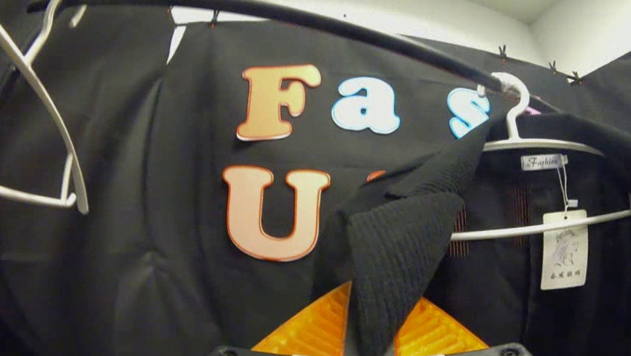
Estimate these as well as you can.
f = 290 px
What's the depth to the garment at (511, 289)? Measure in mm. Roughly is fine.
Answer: About 189 millimeters.
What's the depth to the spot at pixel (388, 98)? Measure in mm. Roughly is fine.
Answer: About 828 millimeters.
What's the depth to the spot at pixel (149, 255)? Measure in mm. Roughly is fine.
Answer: About 727 millimeters.
